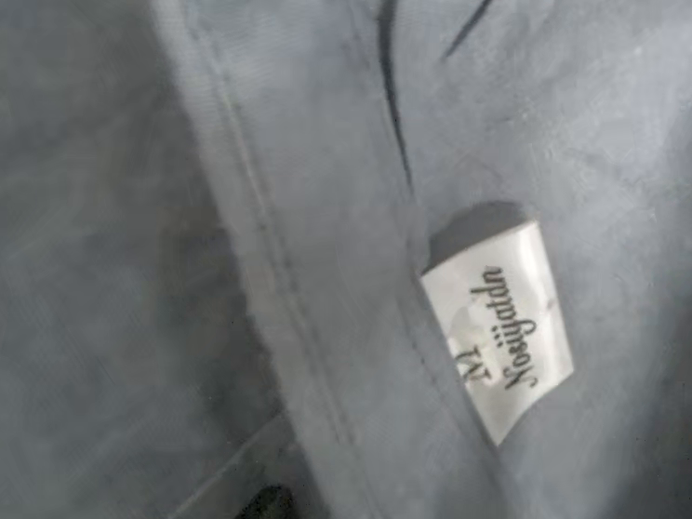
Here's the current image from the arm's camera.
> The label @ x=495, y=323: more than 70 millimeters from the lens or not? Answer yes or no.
yes
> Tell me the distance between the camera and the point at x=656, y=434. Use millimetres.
124
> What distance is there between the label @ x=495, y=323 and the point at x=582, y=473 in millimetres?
39
